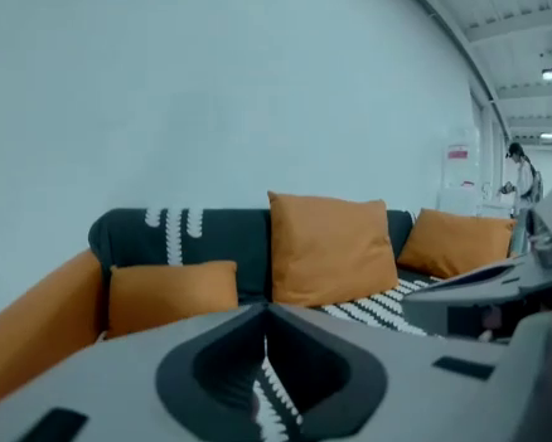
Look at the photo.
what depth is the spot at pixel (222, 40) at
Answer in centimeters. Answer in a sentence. Seen from the camera, the spot at pixel (222, 40) lies at a depth of 49.4 centimeters.
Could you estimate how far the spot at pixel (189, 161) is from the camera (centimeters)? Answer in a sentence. In this image, the depth of the spot at pixel (189, 161) is roughly 54.9 centimeters.
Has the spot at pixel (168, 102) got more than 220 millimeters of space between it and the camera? yep
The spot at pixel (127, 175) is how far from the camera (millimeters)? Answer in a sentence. In this image, the depth of the spot at pixel (127, 175) is roughly 475 millimeters.
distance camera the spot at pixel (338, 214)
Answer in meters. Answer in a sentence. In this image, the depth of the spot at pixel (338, 214) is roughly 0.588 meters.
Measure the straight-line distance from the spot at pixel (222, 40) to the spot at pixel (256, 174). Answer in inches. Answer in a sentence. The vector from the spot at pixel (222, 40) to the spot at pixel (256, 174) has a length of 20.1 inches.
